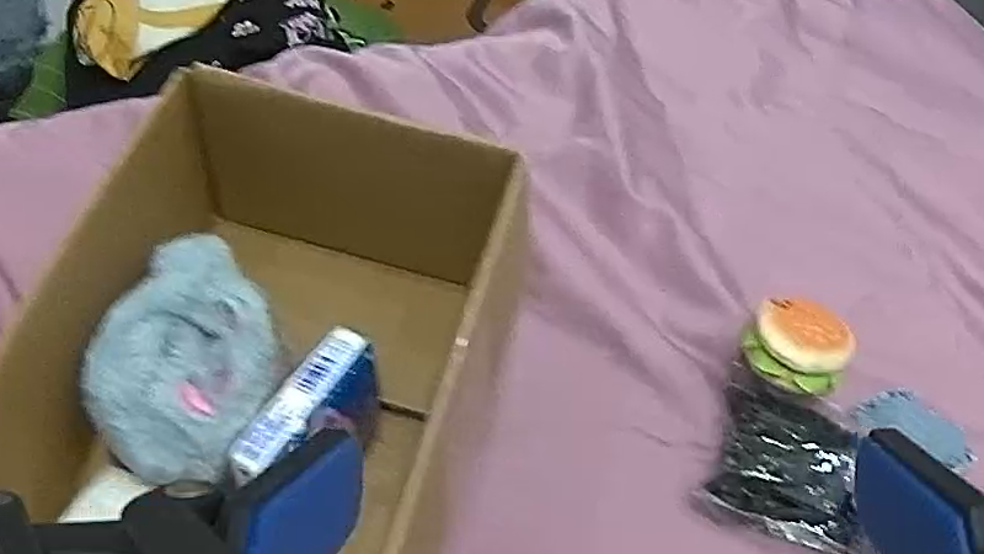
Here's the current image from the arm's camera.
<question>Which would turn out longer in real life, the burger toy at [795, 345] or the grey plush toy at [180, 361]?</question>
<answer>The grey plush toy</answer>
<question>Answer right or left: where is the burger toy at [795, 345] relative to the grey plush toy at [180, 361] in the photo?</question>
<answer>Right</answer>
